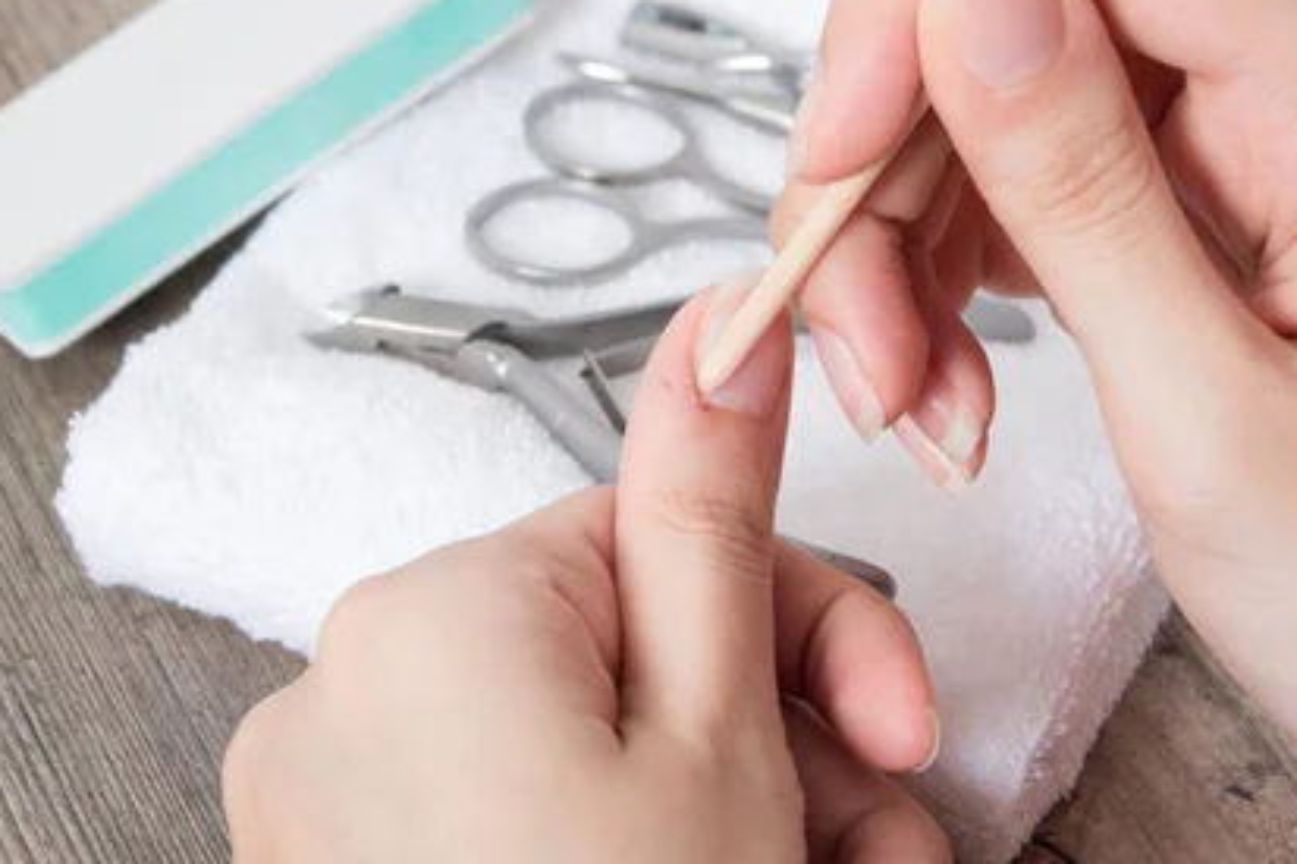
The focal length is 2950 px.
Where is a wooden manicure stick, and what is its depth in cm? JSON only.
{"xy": [858, 183], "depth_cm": 34.9}
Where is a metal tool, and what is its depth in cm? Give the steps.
Location: (522, 375)
Edge pixels: (359, 293), (893, 582)
Apparent span = √((893 − 359)² + (582 − 293)²) = 607 px
Actual span ≈ 8.6 cm
Depth = focal length × actual span / apparent span = 2950 × 8.6 / 607 = 41.8 cm
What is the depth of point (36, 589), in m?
0.411
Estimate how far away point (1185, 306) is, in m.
0.330
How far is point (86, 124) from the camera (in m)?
0.442
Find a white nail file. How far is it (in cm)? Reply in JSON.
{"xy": [208, 105], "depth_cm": 44.2}
